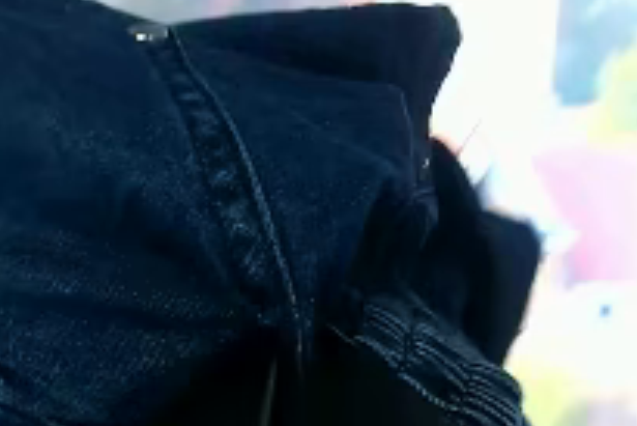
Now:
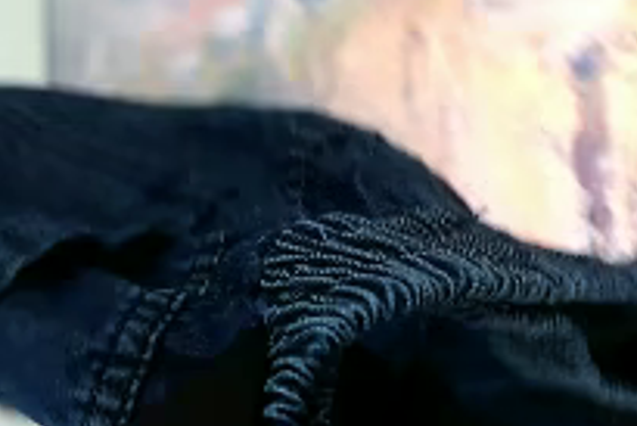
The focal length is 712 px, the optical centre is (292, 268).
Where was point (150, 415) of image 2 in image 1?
on the gripper
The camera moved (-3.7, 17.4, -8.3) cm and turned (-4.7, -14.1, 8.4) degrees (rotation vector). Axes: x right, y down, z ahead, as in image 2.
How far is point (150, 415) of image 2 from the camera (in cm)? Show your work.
Same point in image 1: it moves with the camera, so can't triangulate
Depth ≈ 10.9 cm
